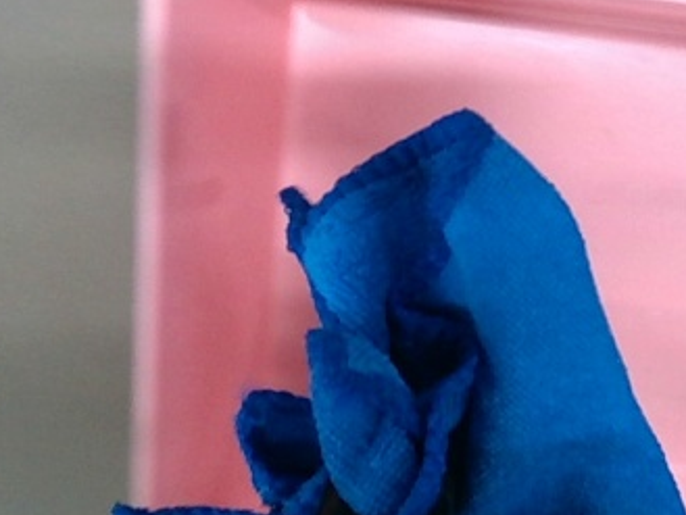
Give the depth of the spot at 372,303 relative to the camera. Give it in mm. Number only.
133
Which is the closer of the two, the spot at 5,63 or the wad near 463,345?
wad near 463,345
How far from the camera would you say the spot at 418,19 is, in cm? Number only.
28.7
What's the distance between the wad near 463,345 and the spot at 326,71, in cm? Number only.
18.7
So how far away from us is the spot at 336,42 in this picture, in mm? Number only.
297
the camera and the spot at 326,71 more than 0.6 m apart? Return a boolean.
false
